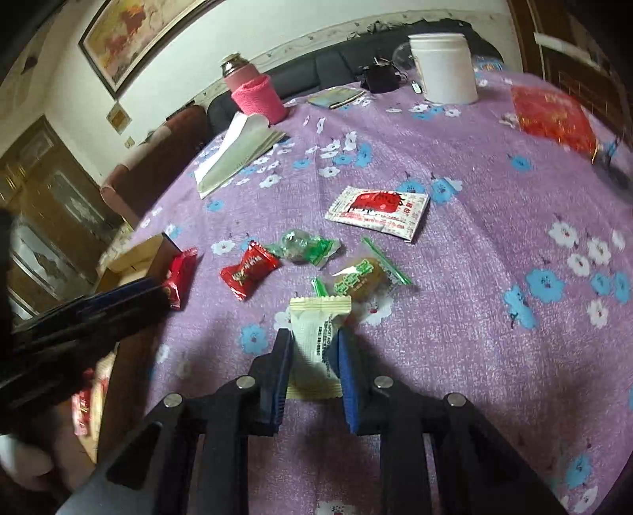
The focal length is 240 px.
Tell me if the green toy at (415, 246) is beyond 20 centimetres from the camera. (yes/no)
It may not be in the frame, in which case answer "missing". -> missing
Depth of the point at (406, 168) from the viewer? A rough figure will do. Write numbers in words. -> Seventeen centimetres
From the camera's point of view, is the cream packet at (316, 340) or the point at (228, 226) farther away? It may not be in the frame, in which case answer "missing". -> The point at (228, 226)
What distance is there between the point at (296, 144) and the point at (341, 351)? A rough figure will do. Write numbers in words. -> Thirty centimetres
